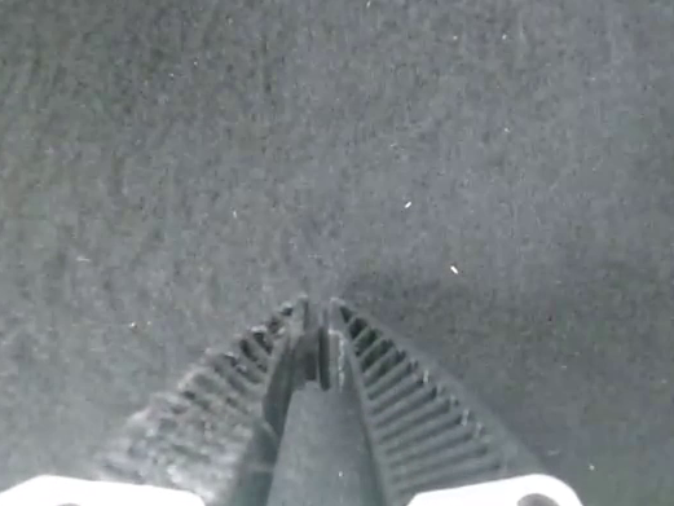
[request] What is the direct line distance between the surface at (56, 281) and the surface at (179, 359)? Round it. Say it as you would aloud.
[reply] Four centimetres.
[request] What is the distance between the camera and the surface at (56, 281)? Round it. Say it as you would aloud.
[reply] Fifteen centimetres.
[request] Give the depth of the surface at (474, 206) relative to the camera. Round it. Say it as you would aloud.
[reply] Fourteen centimetres.
